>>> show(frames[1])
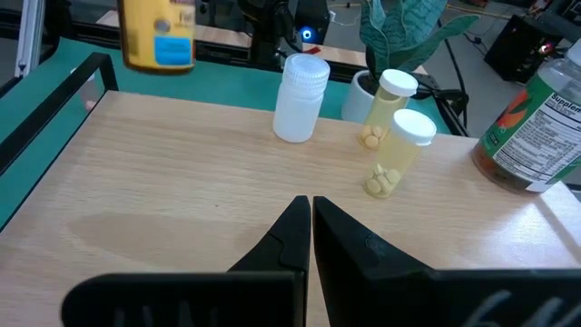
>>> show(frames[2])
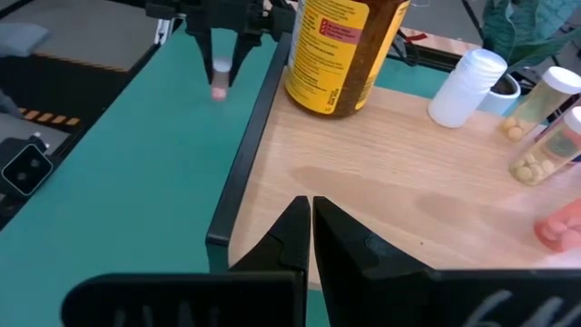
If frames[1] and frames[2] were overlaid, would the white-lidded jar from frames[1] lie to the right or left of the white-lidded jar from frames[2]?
left

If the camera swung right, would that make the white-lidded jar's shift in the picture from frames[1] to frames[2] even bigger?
no

